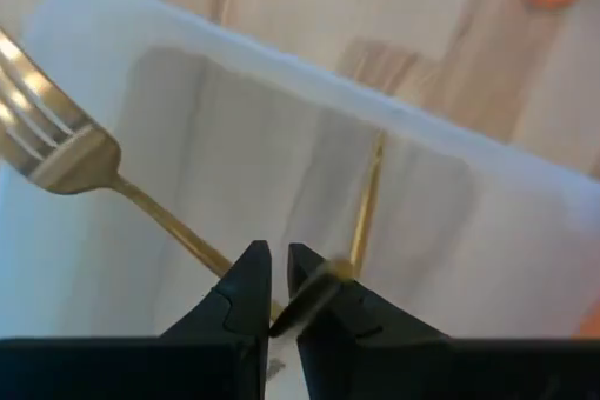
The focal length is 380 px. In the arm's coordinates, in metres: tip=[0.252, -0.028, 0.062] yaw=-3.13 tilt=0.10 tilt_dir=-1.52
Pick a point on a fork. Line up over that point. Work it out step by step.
Fork: at (41, 133)
Going straight down, the gripper lands at: (267, 193)
Offset right in the picture ≈ -0.067 m
Offset up in the picture ≈ 0.036 m
Picture right, in the arm's axes = (cos(yaw), sin(yaw)) = (cos(-3.13), sin(-3.13)) = (-1.000, -0.012)
Picture up, in the arm's axes = (-sin(yaw), cos(yaw)) = (0.012, -1.000)
Move = offset right * picture right + offset up * picture up = -0.067 * (-1.000, -0.012) + 0.036 * (0.012, -1.000) = (0.067, -0.035) m
New position = tip + move = (0.252, -0.028) + (0.067, -0.035) = (0.319, -0.063) m
Length of the move = sqrt(0.067^2 + (-0.035)^2) = 0.076 m
Lined up before the move (within 0.02 m)? 0.076 >= 0.02, so no
